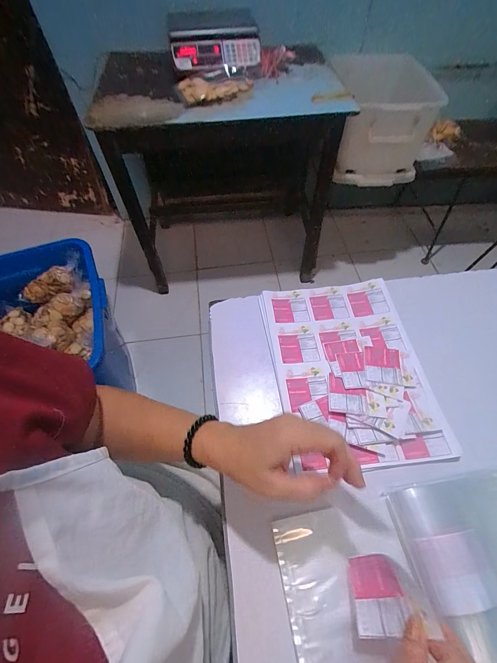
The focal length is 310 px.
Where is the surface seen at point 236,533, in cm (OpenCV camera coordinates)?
(-1.4, 22.9, 35.4)

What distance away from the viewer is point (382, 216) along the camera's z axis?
170.6cm

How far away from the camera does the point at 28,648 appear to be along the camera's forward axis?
0.180 meters

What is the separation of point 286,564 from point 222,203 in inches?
57.48

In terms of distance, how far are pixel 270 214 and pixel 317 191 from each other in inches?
10.85

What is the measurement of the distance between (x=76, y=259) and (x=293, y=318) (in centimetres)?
84.7

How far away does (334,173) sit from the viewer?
1.167m

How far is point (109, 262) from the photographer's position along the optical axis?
168.2 centimetres

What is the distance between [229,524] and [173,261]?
156.1 centimetres

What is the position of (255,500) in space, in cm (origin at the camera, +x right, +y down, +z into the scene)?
(0.8, 19.8, 36.7)

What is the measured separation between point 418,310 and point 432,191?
1.331 meters

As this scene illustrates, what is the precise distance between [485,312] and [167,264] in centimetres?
151.0

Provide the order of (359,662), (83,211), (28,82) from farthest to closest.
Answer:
(83,211) → (28,82) → (359,662)

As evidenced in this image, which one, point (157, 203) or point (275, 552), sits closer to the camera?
point (275, 552)

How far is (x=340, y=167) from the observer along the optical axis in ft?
3.759

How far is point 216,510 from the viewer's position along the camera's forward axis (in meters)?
0.469

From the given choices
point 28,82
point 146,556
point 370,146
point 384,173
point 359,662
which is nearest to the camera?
point 146,556

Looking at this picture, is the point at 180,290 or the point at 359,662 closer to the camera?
the point at 359,662

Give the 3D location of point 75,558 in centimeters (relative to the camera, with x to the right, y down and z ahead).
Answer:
(-11.5, 15.1, 20.8)

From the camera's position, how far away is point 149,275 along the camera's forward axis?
5.011 feet

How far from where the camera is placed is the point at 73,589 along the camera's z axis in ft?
0.653

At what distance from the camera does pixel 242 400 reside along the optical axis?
1.464ft

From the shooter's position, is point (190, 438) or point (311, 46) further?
point (311, 46)
